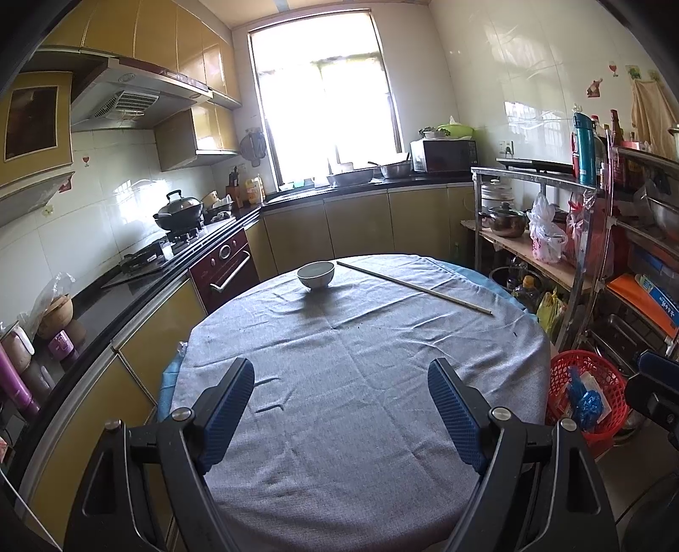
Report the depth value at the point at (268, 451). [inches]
The camera is 13.0 in from the point at (268, 451).
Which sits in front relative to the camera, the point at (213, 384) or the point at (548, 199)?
The point at (213, 384) is closest.
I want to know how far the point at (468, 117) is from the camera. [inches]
Around 63.6 in.
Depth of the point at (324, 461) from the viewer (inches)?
12.1 in or so.
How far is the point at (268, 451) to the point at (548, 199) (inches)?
I get 62.8 in.
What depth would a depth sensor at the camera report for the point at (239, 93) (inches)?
Somewhere near 65.5 in.
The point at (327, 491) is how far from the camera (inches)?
Close to 10.4 in.
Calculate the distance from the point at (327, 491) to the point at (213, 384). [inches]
~13.1 in
